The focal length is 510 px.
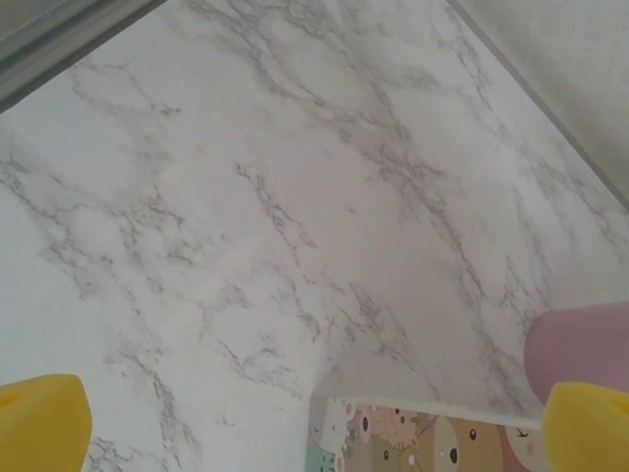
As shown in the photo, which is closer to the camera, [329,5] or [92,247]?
[92,247]

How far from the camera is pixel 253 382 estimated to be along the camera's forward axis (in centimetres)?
39.2

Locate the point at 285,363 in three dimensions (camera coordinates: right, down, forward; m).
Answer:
(-0.024, 0.102, 0.406)

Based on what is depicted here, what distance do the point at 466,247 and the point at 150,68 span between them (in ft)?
1.09

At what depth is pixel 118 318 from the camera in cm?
36.4

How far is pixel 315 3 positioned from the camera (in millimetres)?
499

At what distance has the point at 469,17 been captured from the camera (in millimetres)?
581

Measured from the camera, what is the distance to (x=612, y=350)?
422 mm

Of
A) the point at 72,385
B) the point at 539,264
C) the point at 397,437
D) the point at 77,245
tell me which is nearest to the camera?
the point at 72,385

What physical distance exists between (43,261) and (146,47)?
192 mm

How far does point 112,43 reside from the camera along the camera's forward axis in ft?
1.34

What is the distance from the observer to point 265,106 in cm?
45.2

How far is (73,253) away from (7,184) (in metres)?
0.07

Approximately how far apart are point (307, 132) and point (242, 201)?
9.3 centimetres

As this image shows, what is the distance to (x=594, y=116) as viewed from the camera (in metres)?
0.59

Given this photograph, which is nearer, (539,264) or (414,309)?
(414,309)

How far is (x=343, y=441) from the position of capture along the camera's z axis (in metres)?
0.35

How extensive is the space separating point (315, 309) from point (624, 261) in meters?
0.40

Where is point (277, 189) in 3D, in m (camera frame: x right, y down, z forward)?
(-0.032, -0.039, 0.438)

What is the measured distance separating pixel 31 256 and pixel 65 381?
0.31m

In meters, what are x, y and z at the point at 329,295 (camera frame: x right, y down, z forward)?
(0.013, 0.051, 0.435)

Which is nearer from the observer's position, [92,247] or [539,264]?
[92,247]

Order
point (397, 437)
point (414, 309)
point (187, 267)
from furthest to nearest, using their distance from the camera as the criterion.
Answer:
point (414, 309), point (187, 267), point (397, 437)
